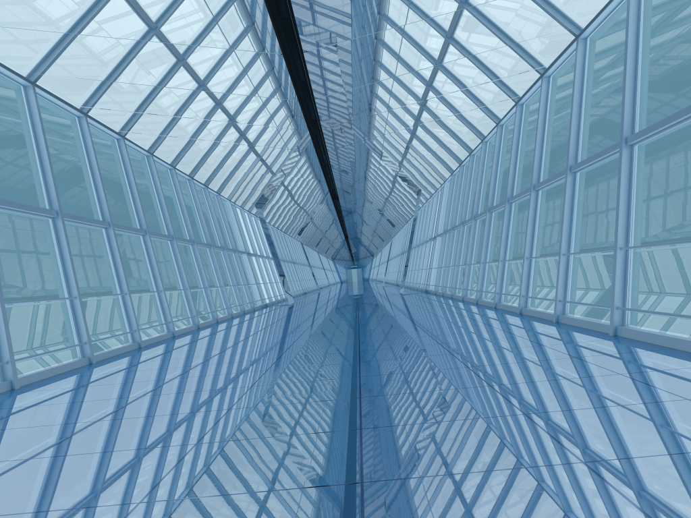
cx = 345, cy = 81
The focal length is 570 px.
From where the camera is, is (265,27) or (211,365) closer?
(265,27)

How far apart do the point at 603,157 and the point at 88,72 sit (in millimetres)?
7697

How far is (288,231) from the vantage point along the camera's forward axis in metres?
40.7

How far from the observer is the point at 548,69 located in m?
11.4

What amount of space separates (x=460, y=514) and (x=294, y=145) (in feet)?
33.5

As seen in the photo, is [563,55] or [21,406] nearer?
[21,406]

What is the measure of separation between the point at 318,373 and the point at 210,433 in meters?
2.15

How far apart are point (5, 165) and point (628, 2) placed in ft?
128

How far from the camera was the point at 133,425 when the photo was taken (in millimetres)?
4127

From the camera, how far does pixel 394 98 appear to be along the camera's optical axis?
10.2 m

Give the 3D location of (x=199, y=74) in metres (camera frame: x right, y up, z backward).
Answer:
(-2.11, 0.09, -8.24)

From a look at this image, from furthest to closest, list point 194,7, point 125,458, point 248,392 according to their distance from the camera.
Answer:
point 194,7 > point 248,392 > point 125,458

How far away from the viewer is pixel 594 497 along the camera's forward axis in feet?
7.26

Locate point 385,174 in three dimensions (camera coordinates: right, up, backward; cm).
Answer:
(128, -298, -1823)

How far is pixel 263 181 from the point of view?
18.1m

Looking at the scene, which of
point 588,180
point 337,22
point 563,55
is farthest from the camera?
point 588,180

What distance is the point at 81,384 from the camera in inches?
251

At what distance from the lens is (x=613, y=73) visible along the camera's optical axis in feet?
120

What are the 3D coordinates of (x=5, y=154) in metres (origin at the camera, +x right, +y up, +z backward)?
(-21.99, -4.73, -36.98)

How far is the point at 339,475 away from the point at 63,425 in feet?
9.13

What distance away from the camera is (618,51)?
38109 mm

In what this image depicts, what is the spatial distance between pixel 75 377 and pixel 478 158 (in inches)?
1058

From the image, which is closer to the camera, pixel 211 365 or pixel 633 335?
pixel 633 335
